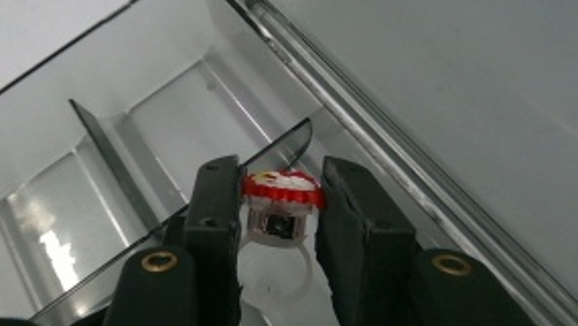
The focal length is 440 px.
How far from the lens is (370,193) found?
86mm

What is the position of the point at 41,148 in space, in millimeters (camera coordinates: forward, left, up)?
(157, 94, 5)

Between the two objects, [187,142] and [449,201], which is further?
[187,142]

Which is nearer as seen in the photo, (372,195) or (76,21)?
(372,195)

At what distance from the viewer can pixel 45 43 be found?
19.0 centimetres

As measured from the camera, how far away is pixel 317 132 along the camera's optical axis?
0.521 feet

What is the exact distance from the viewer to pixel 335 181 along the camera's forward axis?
0.304ft

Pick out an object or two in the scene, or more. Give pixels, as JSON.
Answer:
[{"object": "toy ring", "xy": [276, 211]}]

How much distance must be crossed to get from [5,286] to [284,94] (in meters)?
0.13

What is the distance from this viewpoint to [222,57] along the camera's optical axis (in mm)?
175

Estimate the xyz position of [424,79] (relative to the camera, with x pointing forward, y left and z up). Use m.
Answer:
(0.165, -0.048, 0.030)

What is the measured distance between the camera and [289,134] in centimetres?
13.7

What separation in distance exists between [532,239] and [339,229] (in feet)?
0.28

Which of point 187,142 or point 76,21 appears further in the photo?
point 76,21

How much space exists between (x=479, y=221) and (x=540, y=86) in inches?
2.27

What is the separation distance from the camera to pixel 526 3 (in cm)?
17.3

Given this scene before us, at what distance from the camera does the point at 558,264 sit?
140mm
